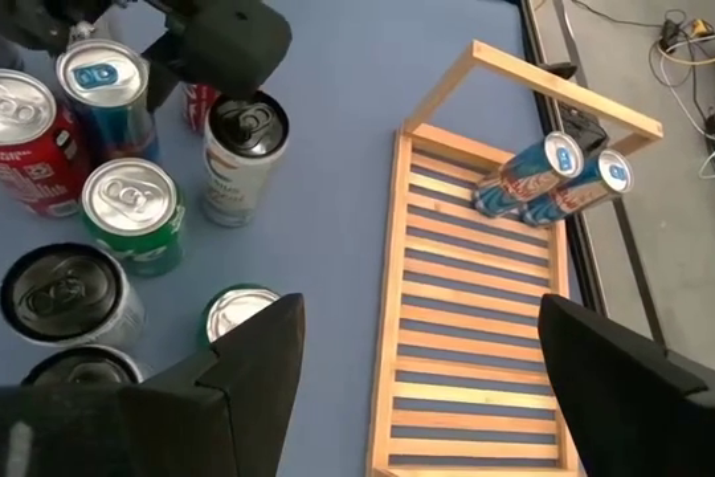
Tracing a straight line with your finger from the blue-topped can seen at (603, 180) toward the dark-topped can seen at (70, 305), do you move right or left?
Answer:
Left
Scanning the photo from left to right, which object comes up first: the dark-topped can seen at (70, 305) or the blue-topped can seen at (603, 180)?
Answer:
The dark-topped can
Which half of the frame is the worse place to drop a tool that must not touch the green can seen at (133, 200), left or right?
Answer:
Left
